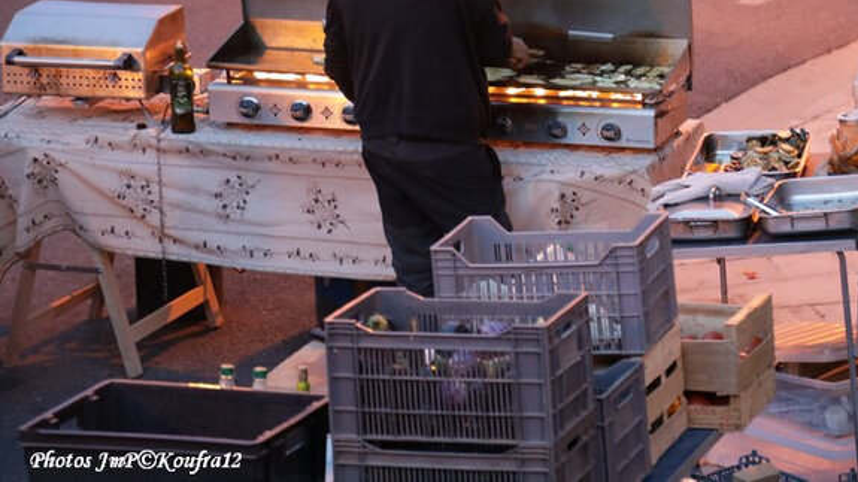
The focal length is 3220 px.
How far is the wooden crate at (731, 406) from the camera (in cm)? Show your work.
Edge pixels: (687, 415), (774, 391)
True size ≈ 24.4 cm
Size in pixels = √((774 - 687)² + (415 - 391)²) = 90 px
Distance = focal length × true size / size in pixels = 3220 × 24.4 / 90 = 873.0 cm
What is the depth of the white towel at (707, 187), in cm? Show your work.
Edge pixels: (650, 199), (770, 179)
True size ≈ 39.2 cm
Size in pixels = √((770 - 650)² + (199 - 179)²) = 122 px
Distance = focal length × true size / size in pixels = 3220 × 39.2 / 122 = 1034.6 cm
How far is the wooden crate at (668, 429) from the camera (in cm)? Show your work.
Edge pixels: (683, 395), (653, 463)
True size ≈ 19.5 cm
Size in pixels = √((683 - 653)² + (463 - 395)²) = 74 px
Distance = focal length × true size / size in pixels = 3220 × 19.5 / 74 = 848.5 cm
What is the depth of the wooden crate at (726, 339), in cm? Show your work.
Edge pixels: (726, 304), (726, 395)
True size ≈ 25.1 cm
Size in pixels = 395 - 304 = 91 px
Distance = focal length × true size / size in pixels = 3220 × 25.1 / 91 = 888.2 cm
